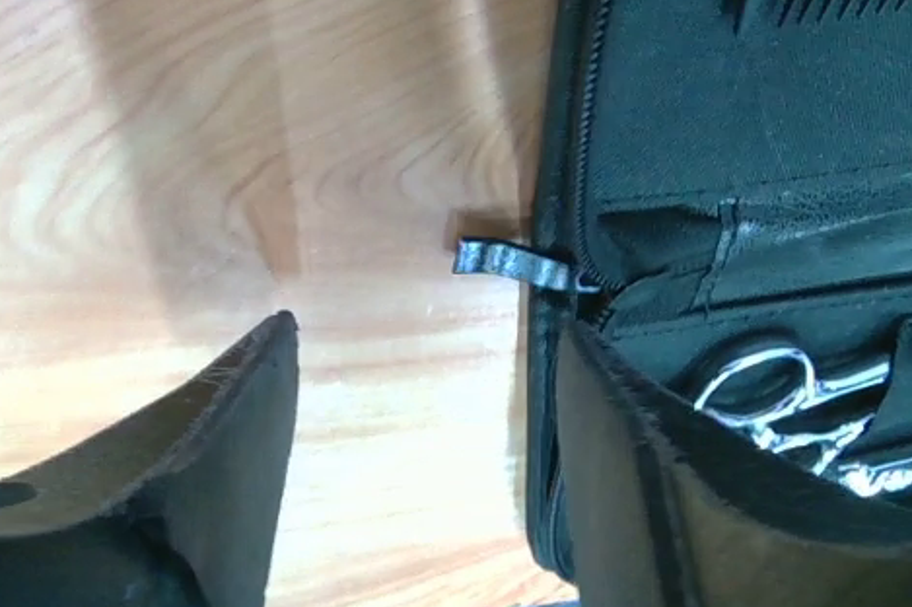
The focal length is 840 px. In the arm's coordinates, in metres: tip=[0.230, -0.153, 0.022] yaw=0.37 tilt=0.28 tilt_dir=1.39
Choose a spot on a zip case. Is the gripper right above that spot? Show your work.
Zip case: pixel (889, 174)
Where the gripper would land: (414, 286)
Gap right in the picture ≈ 0.083 m
Gap up in the picture ≈ 0.026 m
Picture right, in the arm's axes = (cos(yaw), sin(yaw)) = (cos(0.37), sin(0.37)) = (0.932, 0.362)
Picture up, in the arm's axes = (-sin(yaw), cos(yaw)) = (-0.362, 0.932)
Move = gap right × picture right + gap up × picture up = 0.083 × (0.932, 0.362) + 0.026 × (-0.362, 0.932) = (0.068, 0.054) m
Goal = tip + move = (0.230, -0.153) + (0.068, 0.054) = (0.298, -0.099) m
Distance to move = √(0.068² + 0.054²) = 0.087 m
Lined up (within 0.02 m)? 0.087 ≥ 0.02, so no
